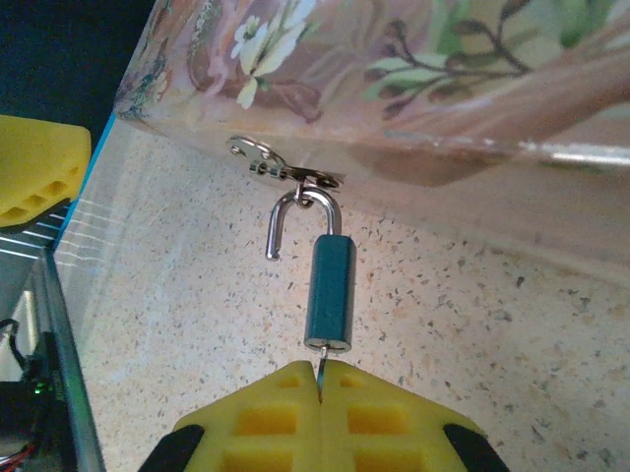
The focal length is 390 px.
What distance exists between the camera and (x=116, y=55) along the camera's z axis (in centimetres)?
56.3

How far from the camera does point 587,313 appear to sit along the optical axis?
0.347 feet

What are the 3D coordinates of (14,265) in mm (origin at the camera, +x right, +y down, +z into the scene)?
(-460, 40, 580)

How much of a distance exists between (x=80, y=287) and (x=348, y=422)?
1.433 feet

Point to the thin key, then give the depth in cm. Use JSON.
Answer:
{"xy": [321, 372], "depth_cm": 8.4}

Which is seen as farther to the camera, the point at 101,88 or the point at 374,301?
the point at 101,88

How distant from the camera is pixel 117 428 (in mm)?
271

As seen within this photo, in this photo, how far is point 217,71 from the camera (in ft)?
0.37

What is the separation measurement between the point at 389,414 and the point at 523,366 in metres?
0.06

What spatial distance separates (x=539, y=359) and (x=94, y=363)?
0.35 metres

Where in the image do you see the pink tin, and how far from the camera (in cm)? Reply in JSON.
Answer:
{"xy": [413, 68], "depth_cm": 6.2}

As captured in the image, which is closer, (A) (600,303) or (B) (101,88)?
(A) (600,303)

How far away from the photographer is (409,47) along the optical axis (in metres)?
0.06

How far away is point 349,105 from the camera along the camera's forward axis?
70 mm

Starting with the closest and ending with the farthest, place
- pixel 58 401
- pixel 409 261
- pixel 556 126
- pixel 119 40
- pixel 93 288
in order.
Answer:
pixel 556 126
pixel 409 261
pixel 58 401
pixel 93 288
pixel 119 40

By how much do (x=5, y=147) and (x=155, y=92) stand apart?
9.4cm

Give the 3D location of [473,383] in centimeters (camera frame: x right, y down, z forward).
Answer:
(5.0, 4.5, 12.1)

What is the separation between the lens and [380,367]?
5.68 inches

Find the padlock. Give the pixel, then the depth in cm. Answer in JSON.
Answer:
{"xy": [328, 290], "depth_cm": 8.9}

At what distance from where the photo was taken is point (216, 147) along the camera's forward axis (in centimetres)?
12.9
